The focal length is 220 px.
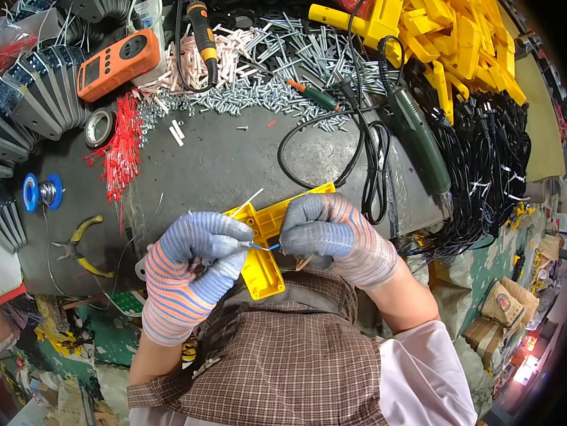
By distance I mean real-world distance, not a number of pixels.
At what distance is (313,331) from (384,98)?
0.35m

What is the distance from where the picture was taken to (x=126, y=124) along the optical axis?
0.733 ft

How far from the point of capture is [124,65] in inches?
6.45

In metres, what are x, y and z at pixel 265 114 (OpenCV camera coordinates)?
(-0.021, -0.129, 0.266)

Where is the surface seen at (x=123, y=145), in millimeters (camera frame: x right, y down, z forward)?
(-214, -92, 226)

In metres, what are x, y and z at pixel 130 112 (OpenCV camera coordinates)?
(-0.209, -0.143, 0.224)

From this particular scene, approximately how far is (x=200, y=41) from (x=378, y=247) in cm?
26.1

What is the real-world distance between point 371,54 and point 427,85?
13.1 cm

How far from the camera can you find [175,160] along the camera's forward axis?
0.819ft

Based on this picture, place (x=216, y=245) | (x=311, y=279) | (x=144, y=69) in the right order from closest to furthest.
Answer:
1. (x=216, y=245)
2. (x=144, y=69)
3. (x=311, y=279)

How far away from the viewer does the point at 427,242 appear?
47.7 cm

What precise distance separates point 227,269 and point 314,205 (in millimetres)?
89

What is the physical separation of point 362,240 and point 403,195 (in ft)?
0.66

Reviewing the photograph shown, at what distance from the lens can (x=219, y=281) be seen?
15.1 centimetres

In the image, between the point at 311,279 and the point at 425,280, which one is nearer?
the point at 311,279

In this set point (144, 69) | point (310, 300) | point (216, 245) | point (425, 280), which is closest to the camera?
point (216, 245)

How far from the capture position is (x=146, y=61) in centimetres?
17.8

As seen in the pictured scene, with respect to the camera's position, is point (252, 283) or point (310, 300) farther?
point (310, 300)

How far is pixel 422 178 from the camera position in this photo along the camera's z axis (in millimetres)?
320

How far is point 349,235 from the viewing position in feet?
0.53

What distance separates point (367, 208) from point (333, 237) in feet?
0.54

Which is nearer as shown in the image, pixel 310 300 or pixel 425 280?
pixel 310 300

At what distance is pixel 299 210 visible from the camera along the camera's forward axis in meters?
0.18
